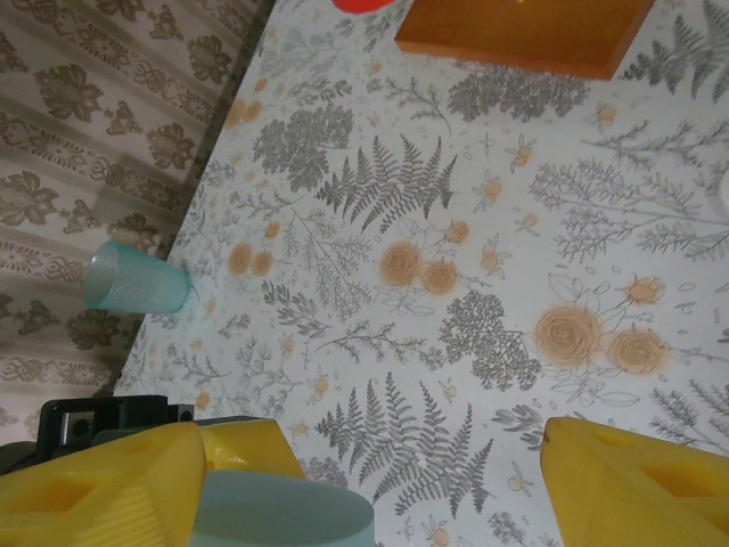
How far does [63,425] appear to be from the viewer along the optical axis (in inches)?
6.11

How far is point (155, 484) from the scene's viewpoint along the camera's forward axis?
74 millimetres

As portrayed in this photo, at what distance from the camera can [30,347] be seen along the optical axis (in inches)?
22.67

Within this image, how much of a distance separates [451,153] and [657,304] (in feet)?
0.66

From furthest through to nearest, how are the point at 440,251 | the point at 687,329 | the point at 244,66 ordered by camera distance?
the point at 244,66 > the point at 440,251 > the point at 687,329

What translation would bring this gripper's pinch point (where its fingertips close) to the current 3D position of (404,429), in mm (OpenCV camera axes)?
(28, 86, 253)

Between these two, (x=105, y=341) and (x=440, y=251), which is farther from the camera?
(x=105, y=341)

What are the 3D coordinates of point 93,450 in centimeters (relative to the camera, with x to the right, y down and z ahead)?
(-4.8, 3.1, 7.8)

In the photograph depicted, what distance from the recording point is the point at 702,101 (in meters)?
0.29

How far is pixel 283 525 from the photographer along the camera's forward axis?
0.307 feet

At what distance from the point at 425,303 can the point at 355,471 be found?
147 millimetres

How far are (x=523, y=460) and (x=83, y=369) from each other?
24.22 inches

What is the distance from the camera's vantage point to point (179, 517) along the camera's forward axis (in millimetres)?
83

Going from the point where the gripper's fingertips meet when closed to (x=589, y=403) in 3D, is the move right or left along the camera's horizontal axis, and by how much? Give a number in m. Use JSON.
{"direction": "right", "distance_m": 0.139}

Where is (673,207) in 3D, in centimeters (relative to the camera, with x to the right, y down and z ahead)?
(19.6, -4.2, 28.2)

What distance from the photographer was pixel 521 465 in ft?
0.96

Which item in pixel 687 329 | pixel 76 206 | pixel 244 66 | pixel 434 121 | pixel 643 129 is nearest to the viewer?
pixel 687 329

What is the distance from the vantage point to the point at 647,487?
0.06 metres

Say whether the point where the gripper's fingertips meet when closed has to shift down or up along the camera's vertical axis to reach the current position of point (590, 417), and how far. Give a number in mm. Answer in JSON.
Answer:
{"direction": "down", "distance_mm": 55}

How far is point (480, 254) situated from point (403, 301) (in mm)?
75

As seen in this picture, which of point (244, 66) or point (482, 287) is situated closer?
point (482, 287)

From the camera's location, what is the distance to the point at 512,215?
0.34 metres

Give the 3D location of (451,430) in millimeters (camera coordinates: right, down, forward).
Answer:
(61, 115, 325)

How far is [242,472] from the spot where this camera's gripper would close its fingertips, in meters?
0.05

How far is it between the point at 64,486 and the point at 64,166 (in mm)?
609

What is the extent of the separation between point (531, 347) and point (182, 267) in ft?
1.47

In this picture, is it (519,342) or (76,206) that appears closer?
(519,342)
